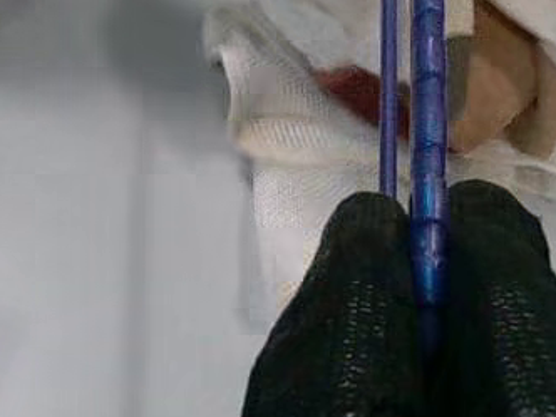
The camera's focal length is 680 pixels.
**From where the camera is, is pixel (422,138) the more distant one compared to pixel (514,86)?
a. No
b. Yes**
a

**depth from camera for pixel (196,273)
a. 0.250 meters
b. 0.489 meters**
a

**what depth is pixel (247,17) at
a. 0.322 meters
b. 2.244 meters
c. 1.175 meters
d. 0.616 meters**
a

**how far past pixel (429,163) is pixel (190,5), depth-wise
a. 0.131 meters
b. 0.248 meters
c. 0.069 meters**
b

**At what distance from the camera does pixel (305,25) appear?
a. 0.246 meters
b. 0.117 meters**
a

